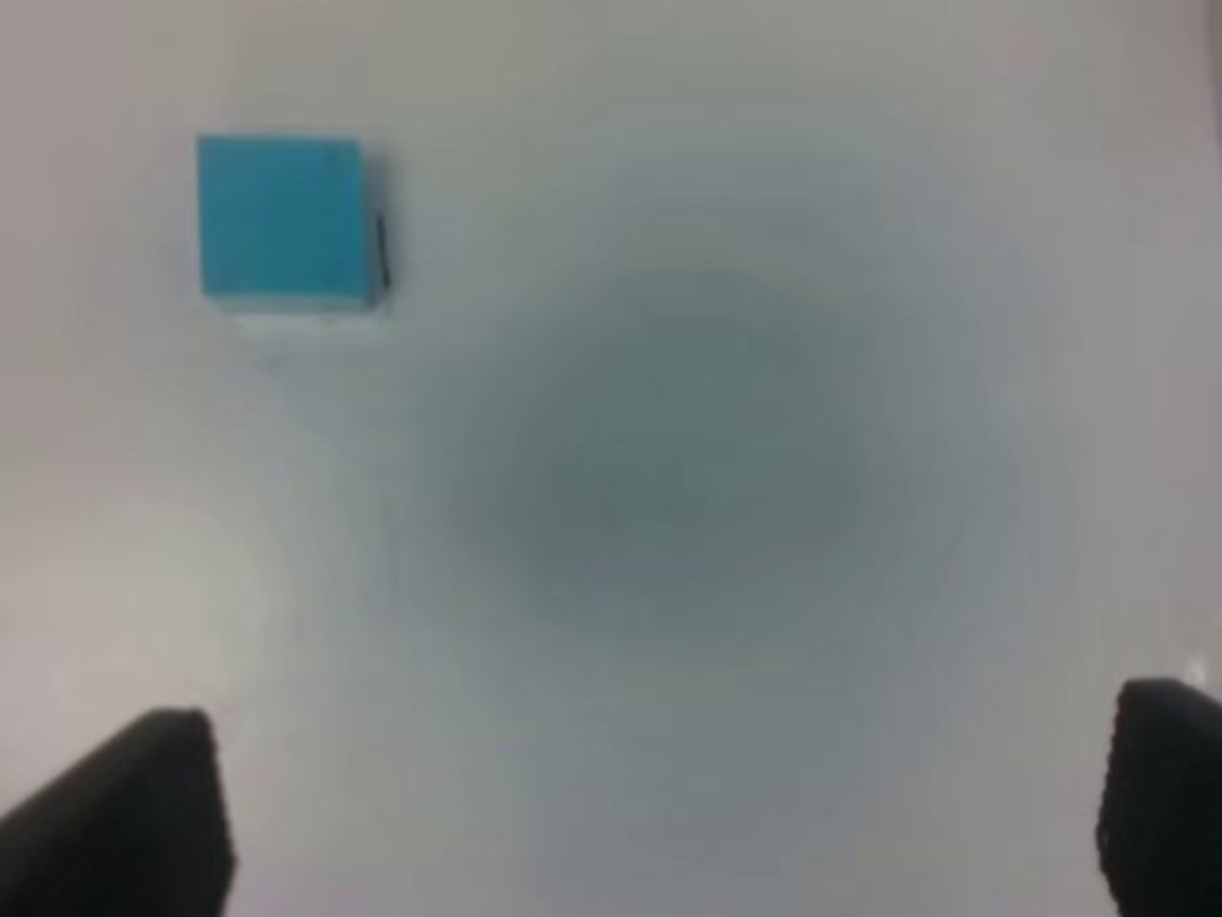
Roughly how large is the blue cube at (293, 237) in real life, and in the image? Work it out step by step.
Actual span ≈ 4.5 cm
Endpoints: (293, 136), (293, 312)
Span in pixels = 312 − 136 = 176 px
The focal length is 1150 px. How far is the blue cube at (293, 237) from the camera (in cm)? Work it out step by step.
Depth = focal length × actual span / span in pixels = 1150 × 4.5 / 176 = 29.4 cm
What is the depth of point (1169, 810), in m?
0.106
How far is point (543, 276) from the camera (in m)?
0.347
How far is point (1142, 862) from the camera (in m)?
0.112
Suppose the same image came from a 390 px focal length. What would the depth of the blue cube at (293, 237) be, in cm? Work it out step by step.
Depth = focal length × actual span / span in pixels = 390 × 4.5 / 176 = 10.0 cm
